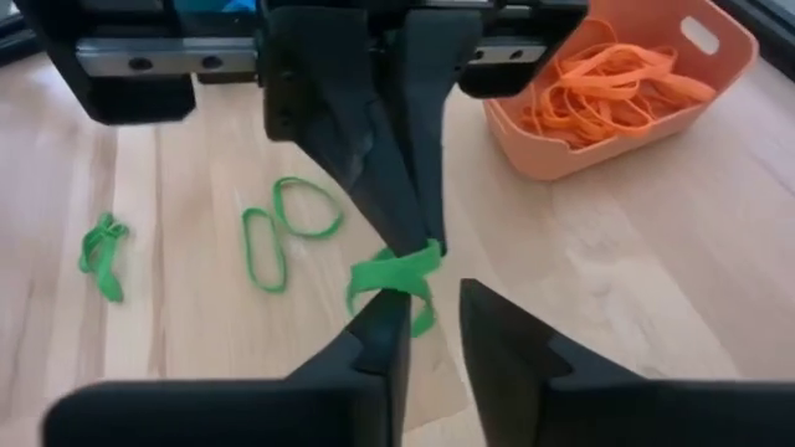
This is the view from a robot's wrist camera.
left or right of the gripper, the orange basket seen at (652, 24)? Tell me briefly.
Confirmed: right.
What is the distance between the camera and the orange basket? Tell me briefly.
Around 28.7 centimetres.
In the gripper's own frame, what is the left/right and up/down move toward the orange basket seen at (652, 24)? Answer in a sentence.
It's 17.0 centimetres to the right and 9.0 centimetres up in the gripper's frame.
